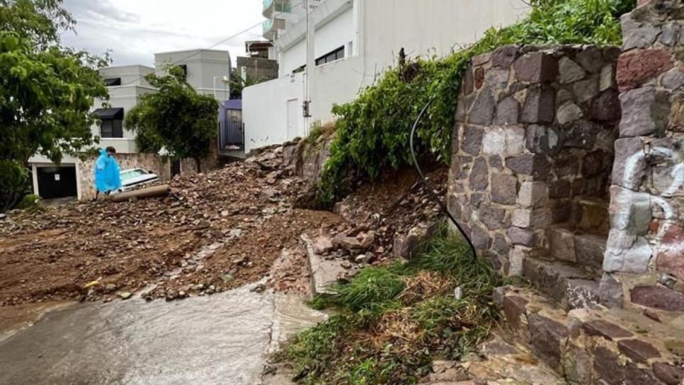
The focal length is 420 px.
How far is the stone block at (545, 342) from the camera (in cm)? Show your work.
Edge pixels: (532, 313), (562, 371)
True size ≈ 38.5 cm
Size in pixels = √((562 - 532)² + (371 - 313)²) = 65 px
Depth = focal length · true size / size in pixels = 420 · 38.5 / 65 = 248.8 cm
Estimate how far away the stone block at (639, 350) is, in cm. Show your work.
Edge pixels: (617, 342), (660, 357)
True size ≈ 20.0 cm
Size in pixels = √((660 - 617)² + (357 - 342)²) = 46 px
Depth = focal length · true size / size in pixels = 420 · 20.0 / 46 = 182.6 cm
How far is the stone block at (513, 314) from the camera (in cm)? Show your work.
Edge pixels: (514, 295), (514, 329)
True size ≈ 22.9 cm
Size in pixels = 329 - 295 = 34 px
Depth = focal length · true size / size in pixels = 420 · 22.9 / 34 = 282.9 cm
